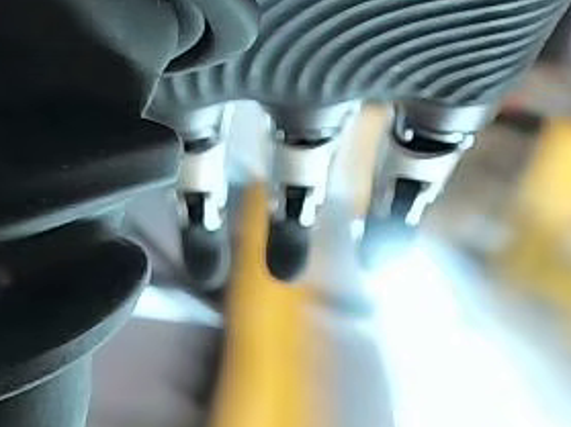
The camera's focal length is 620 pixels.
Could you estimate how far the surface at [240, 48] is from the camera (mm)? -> Close to 72 millimeters.
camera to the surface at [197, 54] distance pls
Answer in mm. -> 72 millimeters, roughly.
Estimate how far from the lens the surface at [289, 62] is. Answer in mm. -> The camera is 91 millimeters from the surface at [289, 62].
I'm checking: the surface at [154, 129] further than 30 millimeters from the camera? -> Yes
